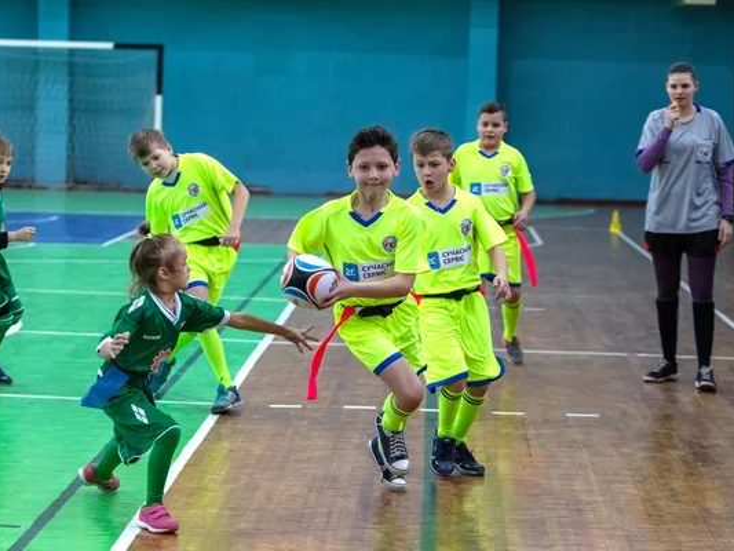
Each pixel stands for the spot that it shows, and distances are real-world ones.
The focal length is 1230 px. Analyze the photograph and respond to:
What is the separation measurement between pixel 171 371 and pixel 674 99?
4.26m

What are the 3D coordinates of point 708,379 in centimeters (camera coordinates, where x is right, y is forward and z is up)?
(249, 896, -76)

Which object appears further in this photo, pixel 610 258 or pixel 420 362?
pixel 610 258

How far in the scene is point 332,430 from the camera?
7.69 metres

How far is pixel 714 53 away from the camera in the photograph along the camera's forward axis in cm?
2544

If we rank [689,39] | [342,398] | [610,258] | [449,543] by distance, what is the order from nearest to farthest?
[449,543] → [342,398] → [610,258] → [689,39]

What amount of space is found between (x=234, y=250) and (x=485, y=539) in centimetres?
340

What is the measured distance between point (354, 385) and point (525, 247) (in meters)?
1.62

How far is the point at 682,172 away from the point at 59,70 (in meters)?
19.3

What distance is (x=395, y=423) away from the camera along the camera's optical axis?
6.55m

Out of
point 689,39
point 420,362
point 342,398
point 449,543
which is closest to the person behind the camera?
point 449,543

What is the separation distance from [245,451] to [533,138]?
1970 centimetres

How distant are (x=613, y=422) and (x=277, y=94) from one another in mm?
19080

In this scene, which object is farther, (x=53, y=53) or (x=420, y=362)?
(x=53, y=53)

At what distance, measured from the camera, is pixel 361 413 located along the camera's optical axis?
8148 millimetres

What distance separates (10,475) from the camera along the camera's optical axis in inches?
257

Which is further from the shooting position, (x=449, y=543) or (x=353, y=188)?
(x=353, y=188)

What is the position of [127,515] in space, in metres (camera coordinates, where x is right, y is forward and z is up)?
(-1.16, 5.94, -1.17)

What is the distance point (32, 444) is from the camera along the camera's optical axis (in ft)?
23.6

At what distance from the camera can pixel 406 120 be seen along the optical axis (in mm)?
26055

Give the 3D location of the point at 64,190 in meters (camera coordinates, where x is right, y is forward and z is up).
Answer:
(-6.40, 25.87, 1.79)

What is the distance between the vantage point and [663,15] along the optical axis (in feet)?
83.3

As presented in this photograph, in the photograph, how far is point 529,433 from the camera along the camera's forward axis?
25.4ft
